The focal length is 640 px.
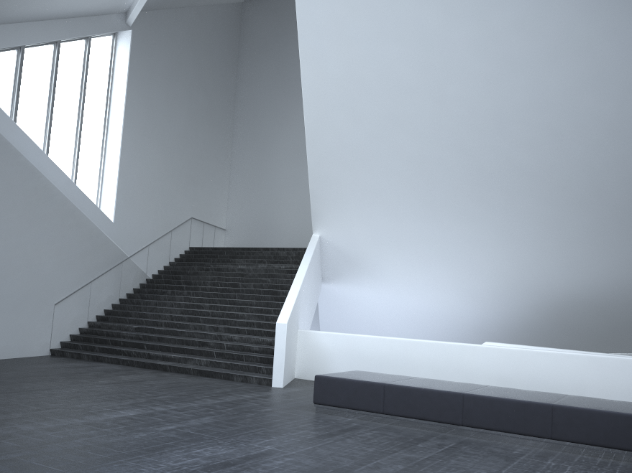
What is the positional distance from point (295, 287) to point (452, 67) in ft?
19.1

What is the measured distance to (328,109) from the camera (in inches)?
578

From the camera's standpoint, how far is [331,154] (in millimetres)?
15711

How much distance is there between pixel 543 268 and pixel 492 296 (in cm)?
196

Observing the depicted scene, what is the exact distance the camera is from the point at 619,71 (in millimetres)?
10457

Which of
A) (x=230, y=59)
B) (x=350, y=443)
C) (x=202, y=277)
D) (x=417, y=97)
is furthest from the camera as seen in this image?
(x=230, y=59)

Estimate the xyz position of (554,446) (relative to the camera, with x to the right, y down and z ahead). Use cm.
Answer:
(299, 264, 801)

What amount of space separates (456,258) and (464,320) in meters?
2.45

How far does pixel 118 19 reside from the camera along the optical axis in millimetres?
18383

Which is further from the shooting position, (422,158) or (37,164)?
(37,164)

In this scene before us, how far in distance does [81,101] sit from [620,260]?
14190 millimetres

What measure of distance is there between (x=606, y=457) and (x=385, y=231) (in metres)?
9.55

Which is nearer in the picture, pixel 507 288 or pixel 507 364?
pixel 507 364

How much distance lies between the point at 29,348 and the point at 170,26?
11847 mm

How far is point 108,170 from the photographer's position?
1874 centimetres

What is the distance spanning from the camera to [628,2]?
9.67 metres

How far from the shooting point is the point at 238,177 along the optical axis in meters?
26.9

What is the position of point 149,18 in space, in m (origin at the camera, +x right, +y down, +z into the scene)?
(-5.25, -6.91, 20.15)

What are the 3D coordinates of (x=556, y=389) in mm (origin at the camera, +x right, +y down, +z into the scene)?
(4341, 2770, 11570)

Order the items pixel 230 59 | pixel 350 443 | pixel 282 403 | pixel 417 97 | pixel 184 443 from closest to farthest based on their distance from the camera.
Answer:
pixel 184 443 → pixel 350 443 → pixel 282 403 → pixel 417 97 → pixel 230 59

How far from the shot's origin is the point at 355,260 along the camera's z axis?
1834cm

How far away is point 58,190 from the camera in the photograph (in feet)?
52.4

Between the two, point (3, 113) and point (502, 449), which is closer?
point (502, 449)
